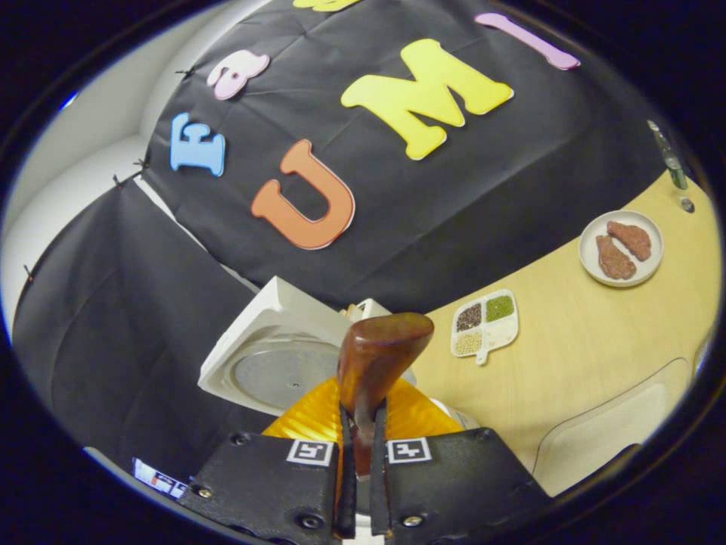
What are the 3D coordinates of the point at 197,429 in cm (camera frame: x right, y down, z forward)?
(-75.0, 80.8, 68.1)

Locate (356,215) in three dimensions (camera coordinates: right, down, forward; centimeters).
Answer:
(-1.7, -17.2, 63.3)

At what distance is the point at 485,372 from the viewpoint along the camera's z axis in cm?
38.5

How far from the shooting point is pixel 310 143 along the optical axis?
21.85 inches

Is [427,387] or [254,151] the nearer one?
[427,387]

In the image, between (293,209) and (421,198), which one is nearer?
(421,198)

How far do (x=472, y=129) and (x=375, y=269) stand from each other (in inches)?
19.89

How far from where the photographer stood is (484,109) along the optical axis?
393mm

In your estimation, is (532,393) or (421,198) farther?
(421,198)

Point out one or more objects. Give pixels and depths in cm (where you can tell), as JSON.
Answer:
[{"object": "lid", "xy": [280, 365]}, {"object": "divided seasoning dish", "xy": [486, 324], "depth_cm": 46.6}, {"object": "spoon", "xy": [379, 356], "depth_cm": 7.8}, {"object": "bottle", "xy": [670, 155]}, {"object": "clear rice container", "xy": [617, 428]}]

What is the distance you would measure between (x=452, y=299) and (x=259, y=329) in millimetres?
621

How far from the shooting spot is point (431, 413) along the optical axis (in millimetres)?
89

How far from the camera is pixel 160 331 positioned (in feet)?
2.48

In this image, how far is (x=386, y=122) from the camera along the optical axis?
1.609 feet

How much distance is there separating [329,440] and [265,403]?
0.23 metres

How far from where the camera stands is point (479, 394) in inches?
13.93

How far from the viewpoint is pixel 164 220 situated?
2.102ft

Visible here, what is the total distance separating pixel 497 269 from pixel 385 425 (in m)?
0.63
